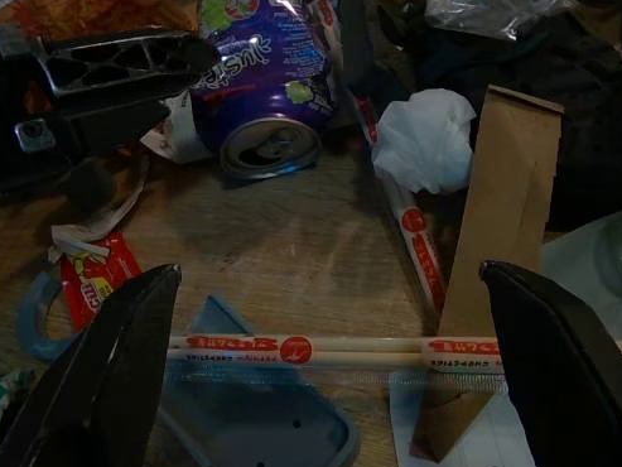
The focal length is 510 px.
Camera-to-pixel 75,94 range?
17 cm
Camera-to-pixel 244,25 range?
24 cm
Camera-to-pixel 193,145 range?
26 cm
